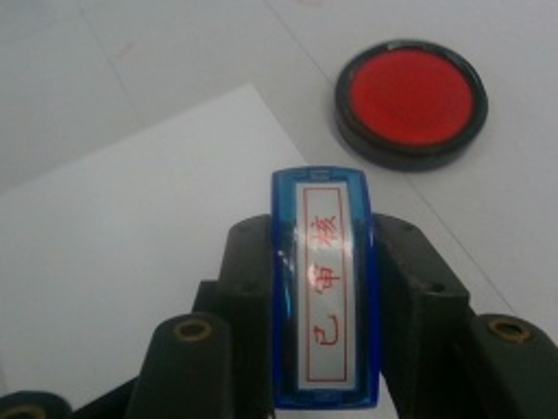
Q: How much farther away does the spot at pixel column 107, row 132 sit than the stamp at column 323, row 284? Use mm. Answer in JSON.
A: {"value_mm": 144}
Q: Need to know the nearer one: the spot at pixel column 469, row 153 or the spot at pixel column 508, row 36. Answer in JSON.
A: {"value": "spot at pixel column 469, row 153"}
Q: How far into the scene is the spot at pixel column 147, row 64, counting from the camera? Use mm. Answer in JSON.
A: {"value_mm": 250}
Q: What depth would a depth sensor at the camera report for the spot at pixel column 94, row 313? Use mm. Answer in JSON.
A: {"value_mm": 189}
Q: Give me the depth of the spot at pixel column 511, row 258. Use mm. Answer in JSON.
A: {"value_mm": 194}
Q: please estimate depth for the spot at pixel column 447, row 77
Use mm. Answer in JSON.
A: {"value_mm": 223}
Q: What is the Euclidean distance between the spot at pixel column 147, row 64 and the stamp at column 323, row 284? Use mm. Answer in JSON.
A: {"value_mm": 202}
